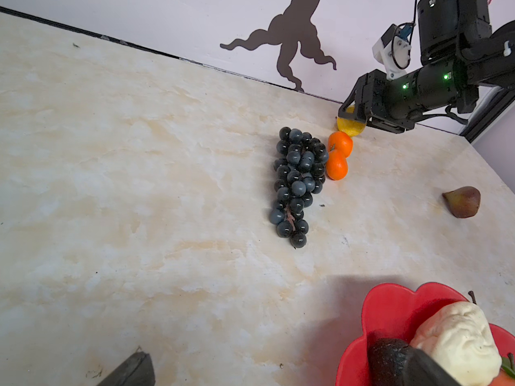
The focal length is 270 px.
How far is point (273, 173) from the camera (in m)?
0.389
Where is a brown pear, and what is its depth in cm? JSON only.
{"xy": [464, 201], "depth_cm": 47.2}
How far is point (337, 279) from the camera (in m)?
0.319
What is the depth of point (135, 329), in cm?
21.8
